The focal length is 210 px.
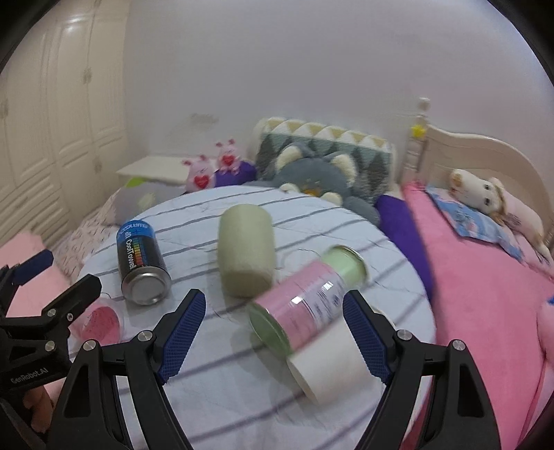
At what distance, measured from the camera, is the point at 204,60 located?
3.103 feet

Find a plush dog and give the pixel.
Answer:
[485, 194]

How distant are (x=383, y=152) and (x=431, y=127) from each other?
343 millimetres

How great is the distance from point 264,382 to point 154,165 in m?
1.56

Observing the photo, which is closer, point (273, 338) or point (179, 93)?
point (273, 338)

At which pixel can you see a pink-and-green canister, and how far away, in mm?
[305,305], 185 mm

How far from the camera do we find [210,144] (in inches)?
51.70

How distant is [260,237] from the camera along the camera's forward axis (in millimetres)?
257

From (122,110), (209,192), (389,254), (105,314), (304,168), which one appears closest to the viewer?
(105,314)

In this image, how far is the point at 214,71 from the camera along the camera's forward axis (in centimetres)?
98.2

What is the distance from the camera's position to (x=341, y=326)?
0.17 m

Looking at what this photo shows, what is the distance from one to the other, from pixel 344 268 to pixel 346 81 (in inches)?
41.91

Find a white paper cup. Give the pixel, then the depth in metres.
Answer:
(329, 363), 0.144 metres

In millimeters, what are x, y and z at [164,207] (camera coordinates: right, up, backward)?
(-229, 62, -408)

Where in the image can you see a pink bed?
[485,277]

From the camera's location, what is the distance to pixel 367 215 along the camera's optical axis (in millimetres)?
750

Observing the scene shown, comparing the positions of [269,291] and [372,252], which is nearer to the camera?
[269,291]

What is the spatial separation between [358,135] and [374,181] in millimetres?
261

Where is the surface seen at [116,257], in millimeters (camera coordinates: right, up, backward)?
(-258, -34, -284)

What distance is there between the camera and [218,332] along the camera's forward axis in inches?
8.48

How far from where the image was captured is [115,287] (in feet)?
0.79
